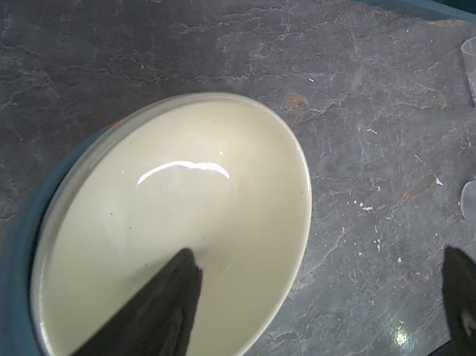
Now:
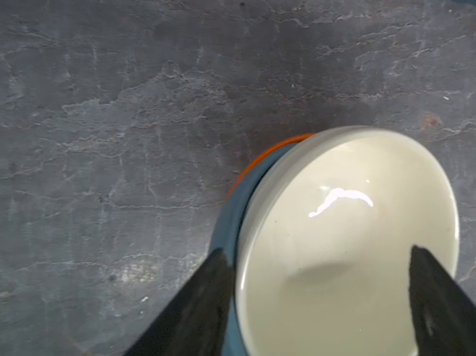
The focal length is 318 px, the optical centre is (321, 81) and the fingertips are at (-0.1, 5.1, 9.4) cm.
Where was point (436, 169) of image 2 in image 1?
[287, 135]
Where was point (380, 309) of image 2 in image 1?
[238, 288]
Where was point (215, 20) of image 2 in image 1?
out of view
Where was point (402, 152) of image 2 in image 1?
[251, 120]
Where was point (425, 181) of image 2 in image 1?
[279, 148]
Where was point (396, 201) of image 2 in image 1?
[253, 171]
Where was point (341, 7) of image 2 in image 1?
out of view
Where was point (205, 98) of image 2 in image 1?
[17, 80]
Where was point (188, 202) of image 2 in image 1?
out of view
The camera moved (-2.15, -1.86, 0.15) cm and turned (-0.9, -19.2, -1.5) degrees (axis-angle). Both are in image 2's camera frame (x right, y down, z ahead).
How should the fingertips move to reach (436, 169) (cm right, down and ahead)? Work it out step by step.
Same point in image 1: (287, 135)
Lens distortion: small
Without the rotation = (287, 135) rotated by (0.9, 19.2, 1.5) degrees = (394, 131)
Parallax in x = 394 - 436 = -42 px
Pixels from centre = 394 - 321 = 73 px
Depth = (focal length · move right - pixels from centre · move ahead) / parallax = (318 · (-2.15) - 73 · 0.15) / (-42) = (-683.7 - 10.95) / (-42) = -694.65 / (-42) = 16.5 cm
Right of the camera ≈ 6.0 cm
Down from the camera ≈ 4.3 cm
Offset = (right, down, depth) - fingertips = (6.0, 4.3, 16.5) - (-0.1, 5.1, 9.4) = (6.1, -0.8, 7.1) cm
Between the fingers? no
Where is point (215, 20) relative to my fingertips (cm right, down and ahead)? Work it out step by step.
Same point in image 1: out of view, so can't triangulate
Depth by eye ≈ 22.4 cm
Right of the camera ≈ -7.4 cm
Down from the camera ≈ -4.0 cm
Offset = (right, down, depth) - fingertips = (-7.4, -4.0, 22.4) - (-0.1, 5.1, 9.4) = (-7.3, -9.1, 13.0) cm
Between the fingers? no
